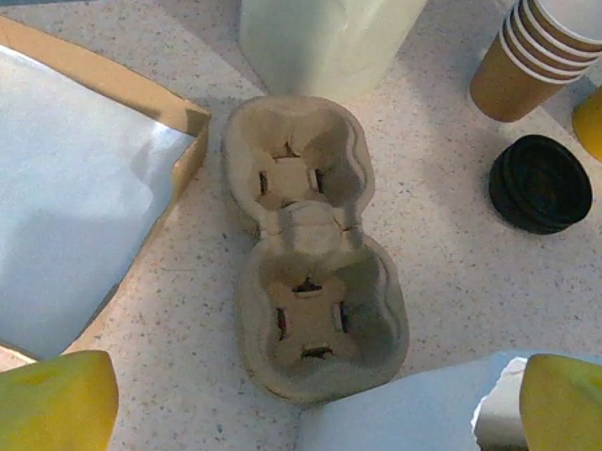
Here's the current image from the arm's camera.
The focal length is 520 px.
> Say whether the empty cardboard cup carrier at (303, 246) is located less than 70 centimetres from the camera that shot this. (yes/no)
Yes.
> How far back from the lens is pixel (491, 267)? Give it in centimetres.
Around 45.9 centimetres.
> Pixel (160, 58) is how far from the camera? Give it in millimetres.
Approximately 478 millimetres.
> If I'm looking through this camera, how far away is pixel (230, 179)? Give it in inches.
Close to 13.8 inches.
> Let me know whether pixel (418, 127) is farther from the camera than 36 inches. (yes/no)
No.
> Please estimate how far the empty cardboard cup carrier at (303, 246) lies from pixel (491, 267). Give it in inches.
approx 8.0 inches
